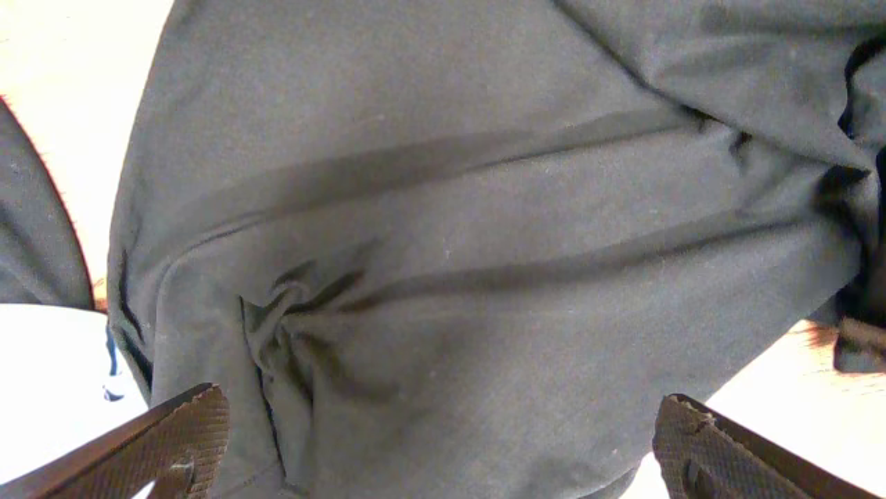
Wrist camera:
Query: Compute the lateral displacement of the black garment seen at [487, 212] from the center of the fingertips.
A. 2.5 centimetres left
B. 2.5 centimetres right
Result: B. 2.5 centimetres right
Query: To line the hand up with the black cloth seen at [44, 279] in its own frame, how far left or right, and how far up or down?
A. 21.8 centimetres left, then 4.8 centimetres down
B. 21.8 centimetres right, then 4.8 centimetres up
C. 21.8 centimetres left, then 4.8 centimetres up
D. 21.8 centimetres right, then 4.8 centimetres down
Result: A. 21.8 centimetres left, then 4.8 centimetres down
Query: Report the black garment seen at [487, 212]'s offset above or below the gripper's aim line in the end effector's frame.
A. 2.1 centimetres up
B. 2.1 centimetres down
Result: B. 2.1 centimetres down
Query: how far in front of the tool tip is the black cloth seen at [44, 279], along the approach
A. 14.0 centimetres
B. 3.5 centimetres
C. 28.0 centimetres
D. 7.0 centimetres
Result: A. 14.0 centimetres
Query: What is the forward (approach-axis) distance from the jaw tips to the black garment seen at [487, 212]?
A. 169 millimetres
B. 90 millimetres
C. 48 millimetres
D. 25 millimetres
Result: A. 169 millimetres
